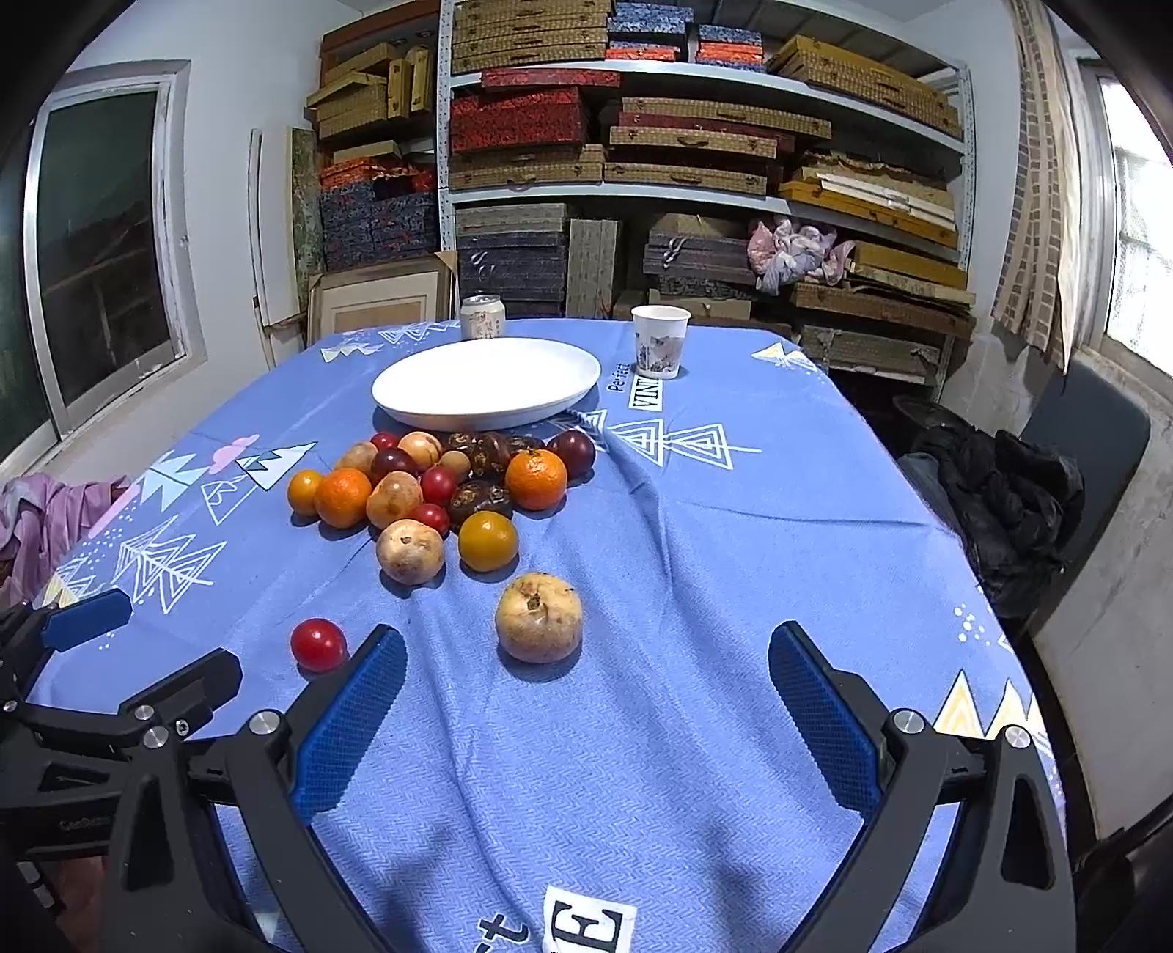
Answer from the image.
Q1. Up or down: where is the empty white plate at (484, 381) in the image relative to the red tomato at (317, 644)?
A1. up

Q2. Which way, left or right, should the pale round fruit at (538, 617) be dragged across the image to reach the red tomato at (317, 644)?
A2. left

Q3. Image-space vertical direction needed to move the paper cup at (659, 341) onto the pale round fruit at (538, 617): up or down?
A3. down

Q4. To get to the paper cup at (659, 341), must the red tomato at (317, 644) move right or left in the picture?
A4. right

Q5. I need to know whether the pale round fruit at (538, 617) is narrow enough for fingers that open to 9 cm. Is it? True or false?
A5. true

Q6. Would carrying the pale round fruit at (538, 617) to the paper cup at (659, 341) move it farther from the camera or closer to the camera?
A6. farther

